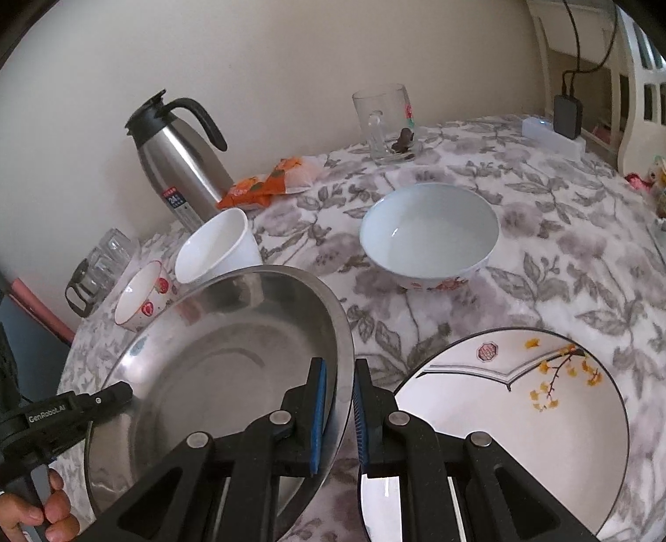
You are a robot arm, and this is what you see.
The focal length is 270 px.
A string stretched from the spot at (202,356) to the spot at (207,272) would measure 0.09 m.
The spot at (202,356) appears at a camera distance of 0.20 m.
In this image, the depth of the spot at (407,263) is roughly 0.23 m.
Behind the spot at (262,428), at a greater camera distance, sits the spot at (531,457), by 0.04 m.
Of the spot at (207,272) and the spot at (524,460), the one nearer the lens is the spot at (524,460).
